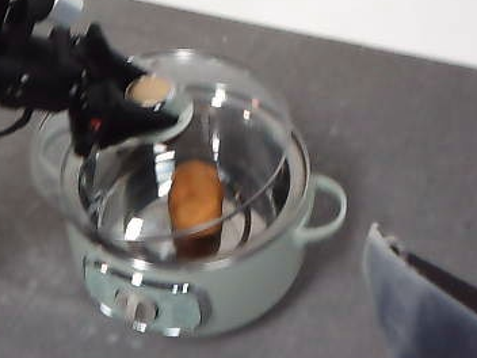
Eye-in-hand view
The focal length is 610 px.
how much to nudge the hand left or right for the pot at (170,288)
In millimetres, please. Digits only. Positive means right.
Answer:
4
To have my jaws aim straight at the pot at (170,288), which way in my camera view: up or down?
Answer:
down
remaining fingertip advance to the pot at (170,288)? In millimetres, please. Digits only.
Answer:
312
